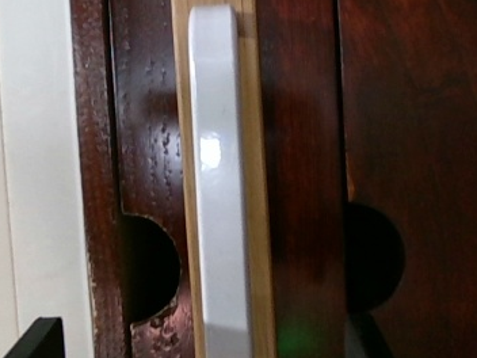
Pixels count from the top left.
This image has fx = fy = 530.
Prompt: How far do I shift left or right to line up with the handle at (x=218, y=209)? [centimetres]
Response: right 0.6cm

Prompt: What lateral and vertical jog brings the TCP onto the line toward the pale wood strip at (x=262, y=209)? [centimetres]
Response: right 2.1cm, up 2.3cm

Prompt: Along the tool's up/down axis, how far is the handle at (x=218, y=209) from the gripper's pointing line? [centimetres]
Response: up 3.1cm

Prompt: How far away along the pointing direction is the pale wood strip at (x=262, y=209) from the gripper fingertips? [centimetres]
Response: around 2.2cm

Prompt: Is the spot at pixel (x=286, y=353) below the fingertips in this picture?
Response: yes

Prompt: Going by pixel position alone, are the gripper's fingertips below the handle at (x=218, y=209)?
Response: yes

